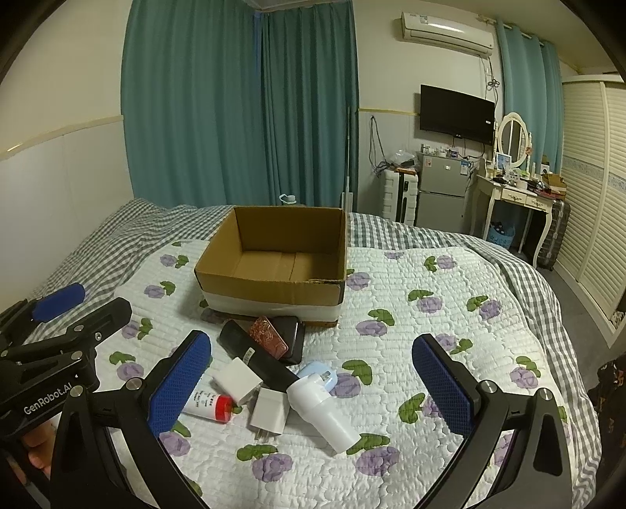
<question>distance from the empty cardboard box seen at (274, 273) to the red patterned case seen at (269, 343)?</question>
<answer>That's roughly 17.6 cm.</answer>
<question>is the camera less than 40 cm away from the long black remote seen at (254, 358)
True or false?</question>
<answer>True</answer>
<question>The empty cardboard box seen at (274, 273) is how far from the camera?</question>
<answer>The camera is 47.1 cm from the empty cardboard box seen at (274, 273).</answer>
<question>Tell me how far into the scene the spot at (202, 100) sits, measured from the camera.</question>
<answer>About 120.7 cm.</answer>
<question>Tell me if the spot at (306, 301) is nearer to the camera than 10 cm. True or false?</question>
<answer>False</answer>
<question>i need the depth for the dark flat case seen at (294, 336)</question>
<answer>Somewhere near 33.6 cm.</answer>
